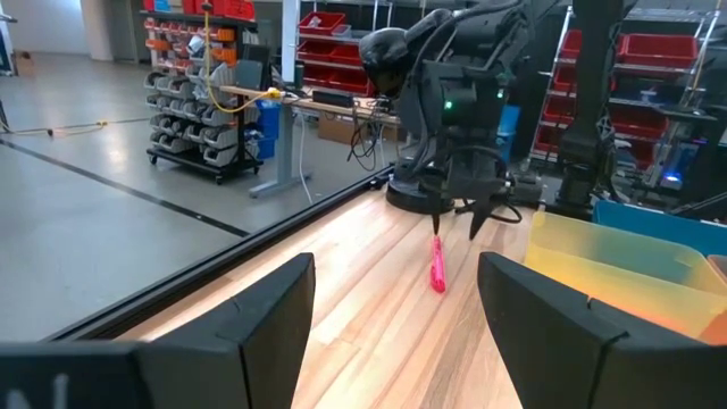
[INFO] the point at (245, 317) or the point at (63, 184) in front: The point at (245, 317)
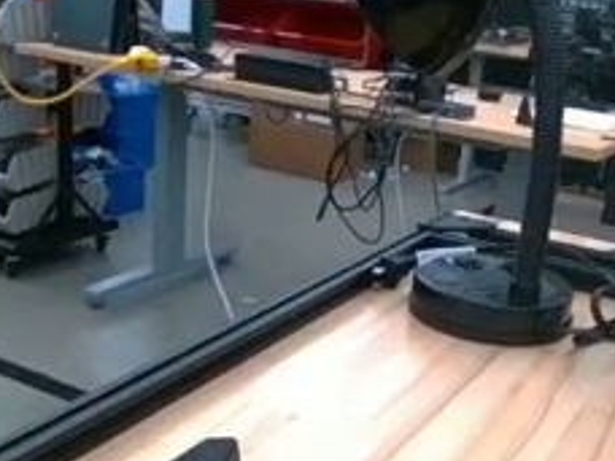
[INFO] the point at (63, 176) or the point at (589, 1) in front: The point at (63, 176)
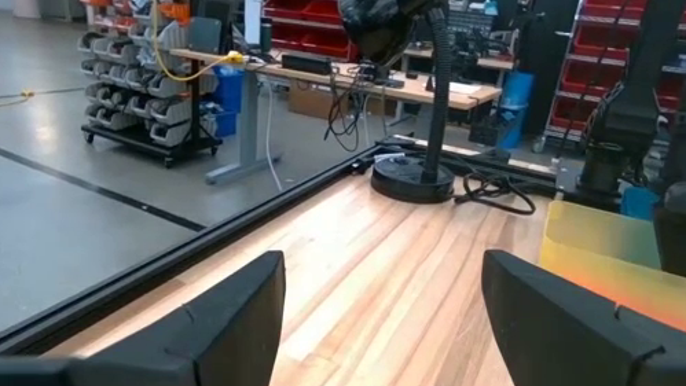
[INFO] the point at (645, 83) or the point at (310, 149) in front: The point at (645, 83)
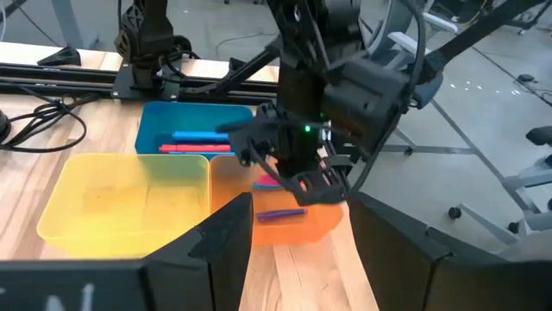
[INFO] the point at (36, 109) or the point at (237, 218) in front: The point at (237, 218)
